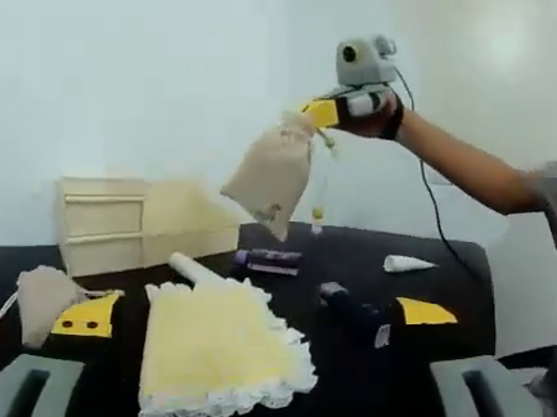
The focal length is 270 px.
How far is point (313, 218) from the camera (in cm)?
81.4
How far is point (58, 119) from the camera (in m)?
0.466
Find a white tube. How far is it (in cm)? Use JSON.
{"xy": [183, 264], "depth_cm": 38.9}
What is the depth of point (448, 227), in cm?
57.9
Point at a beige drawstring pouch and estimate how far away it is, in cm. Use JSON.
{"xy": [268, 183], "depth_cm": 26.7}
